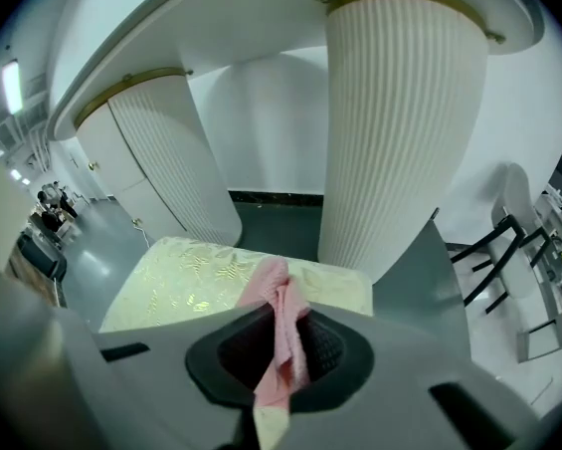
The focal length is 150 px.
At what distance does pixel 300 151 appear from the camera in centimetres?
66.2

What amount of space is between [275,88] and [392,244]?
68.2 centimetres

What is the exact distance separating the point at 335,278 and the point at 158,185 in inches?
19.14

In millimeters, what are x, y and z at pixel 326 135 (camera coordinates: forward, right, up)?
(574, 196, 384)

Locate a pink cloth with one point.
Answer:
[274, 286]

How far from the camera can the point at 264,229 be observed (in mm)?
821

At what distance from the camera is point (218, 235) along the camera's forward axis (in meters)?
0.61

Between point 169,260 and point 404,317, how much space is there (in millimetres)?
731

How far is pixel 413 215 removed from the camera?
0.23 m

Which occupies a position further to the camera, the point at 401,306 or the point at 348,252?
the point at 401,306

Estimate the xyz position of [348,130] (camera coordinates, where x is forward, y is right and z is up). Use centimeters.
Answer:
(21.1, 11.1, 15.5)

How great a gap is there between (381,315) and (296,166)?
749mm

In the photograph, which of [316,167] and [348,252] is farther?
[316,167]

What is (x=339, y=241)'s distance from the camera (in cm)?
39.7

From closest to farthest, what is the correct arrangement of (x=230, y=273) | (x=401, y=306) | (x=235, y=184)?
(x=230, y=273) < (x=401, y=306) < (x=235, y=184)

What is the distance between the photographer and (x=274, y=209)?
91.1 cm

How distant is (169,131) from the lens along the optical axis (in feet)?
1.02

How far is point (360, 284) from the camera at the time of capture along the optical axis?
144 mm
